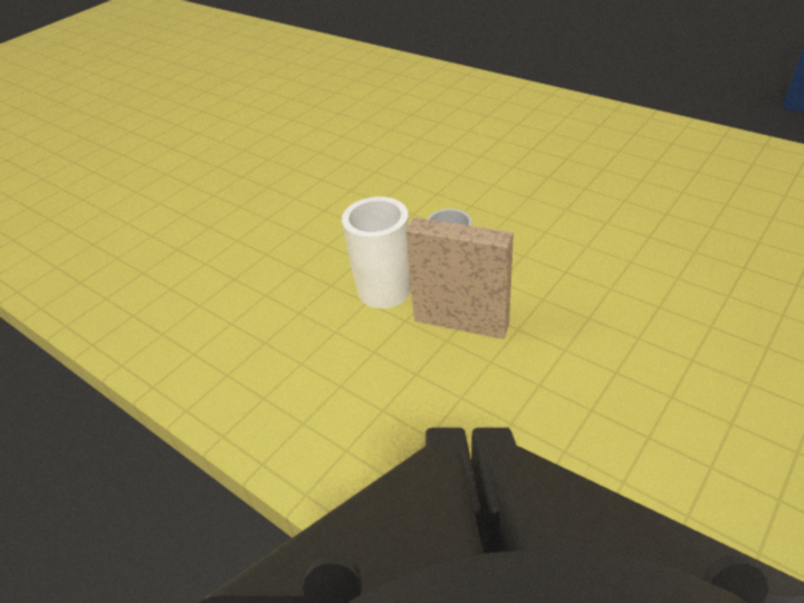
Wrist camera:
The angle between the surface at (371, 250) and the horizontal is 89°.
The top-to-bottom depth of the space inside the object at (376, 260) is 6.8 cm.
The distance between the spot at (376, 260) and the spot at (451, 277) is 5.7 cm.
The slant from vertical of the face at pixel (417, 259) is 0°.
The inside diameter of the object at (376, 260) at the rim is 3.8 cm.
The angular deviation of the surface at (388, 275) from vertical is 2°.
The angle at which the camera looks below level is 43°.
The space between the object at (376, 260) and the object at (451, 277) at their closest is 1.3 cm.
